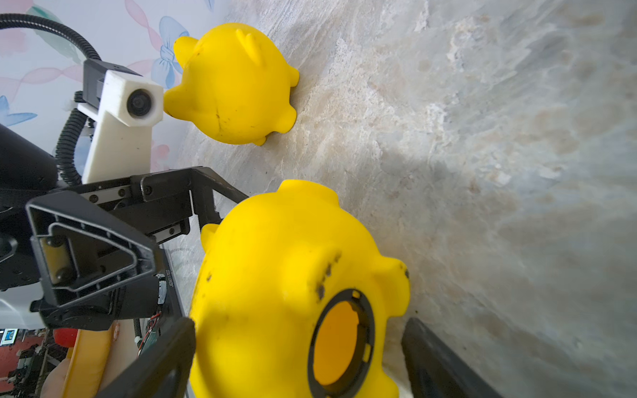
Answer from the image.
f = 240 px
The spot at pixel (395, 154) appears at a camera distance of 16.8 centimeters.
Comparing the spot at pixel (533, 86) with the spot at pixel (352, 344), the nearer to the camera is the spot at pixel (352, 344).
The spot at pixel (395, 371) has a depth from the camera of 14.1 centimeters.
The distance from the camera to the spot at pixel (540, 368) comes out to 10.6 centimeters.
